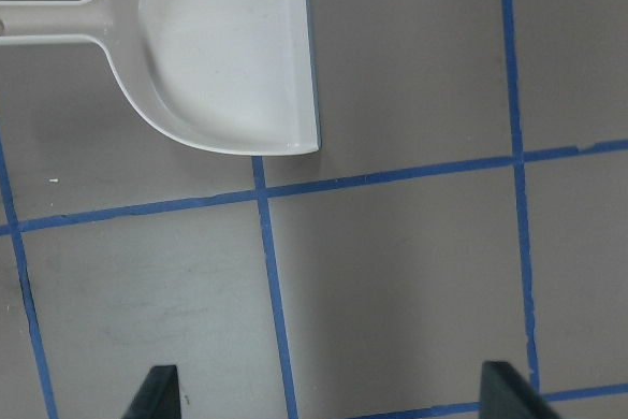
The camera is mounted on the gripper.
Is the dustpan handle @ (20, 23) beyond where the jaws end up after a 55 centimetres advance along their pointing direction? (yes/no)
No.
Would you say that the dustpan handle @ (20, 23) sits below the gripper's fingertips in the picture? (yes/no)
No.
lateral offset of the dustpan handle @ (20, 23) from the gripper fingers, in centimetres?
Left: 22.8 centimetres.
